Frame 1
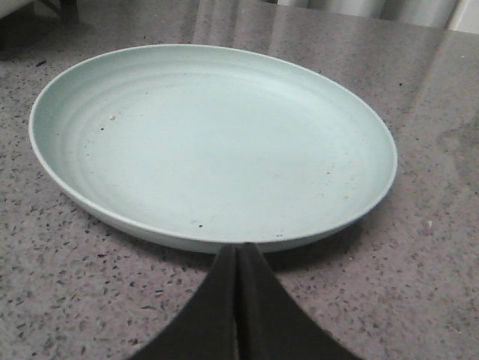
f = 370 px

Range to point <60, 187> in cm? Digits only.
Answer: 15.3
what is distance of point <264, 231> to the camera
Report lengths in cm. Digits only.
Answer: 17.9
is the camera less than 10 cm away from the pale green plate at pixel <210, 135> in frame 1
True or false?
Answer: False
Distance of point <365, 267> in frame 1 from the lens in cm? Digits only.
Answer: 17.2
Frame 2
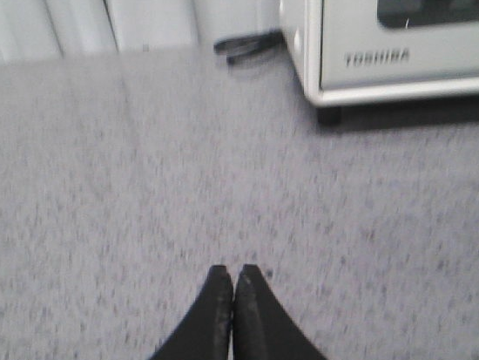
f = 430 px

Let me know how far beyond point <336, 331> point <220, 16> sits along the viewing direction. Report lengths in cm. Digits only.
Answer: 38.5
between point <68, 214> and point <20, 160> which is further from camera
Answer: point <20, 160>
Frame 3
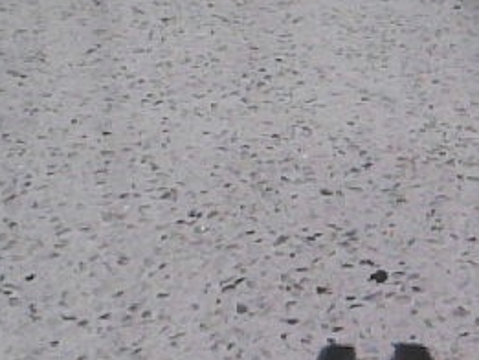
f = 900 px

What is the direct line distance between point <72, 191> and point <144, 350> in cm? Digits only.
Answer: 5.6
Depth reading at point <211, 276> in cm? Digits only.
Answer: 20.0
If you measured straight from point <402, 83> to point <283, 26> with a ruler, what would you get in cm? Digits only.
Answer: 5.0
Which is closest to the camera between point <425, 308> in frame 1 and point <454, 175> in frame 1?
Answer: point <425, 308> in frame 1
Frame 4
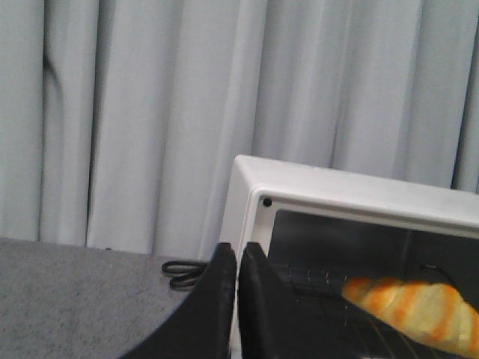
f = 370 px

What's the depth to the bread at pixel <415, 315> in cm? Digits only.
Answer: 34.8
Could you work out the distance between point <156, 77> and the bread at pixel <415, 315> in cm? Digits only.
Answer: 46.6
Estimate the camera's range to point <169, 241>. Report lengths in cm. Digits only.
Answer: 64.1
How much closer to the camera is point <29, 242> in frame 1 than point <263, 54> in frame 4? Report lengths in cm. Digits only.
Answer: 43.7
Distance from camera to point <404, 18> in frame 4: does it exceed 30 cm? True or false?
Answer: True
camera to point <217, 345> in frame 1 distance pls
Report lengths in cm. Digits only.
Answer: 6.4
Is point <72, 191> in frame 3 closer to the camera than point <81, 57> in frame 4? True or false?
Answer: True
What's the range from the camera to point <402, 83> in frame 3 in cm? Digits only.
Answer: 26.1
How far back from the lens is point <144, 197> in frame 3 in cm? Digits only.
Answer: 22.3
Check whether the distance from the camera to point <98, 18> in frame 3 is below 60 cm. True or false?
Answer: True
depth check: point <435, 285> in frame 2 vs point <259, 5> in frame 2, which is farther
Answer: point <259, 5> in frame 2
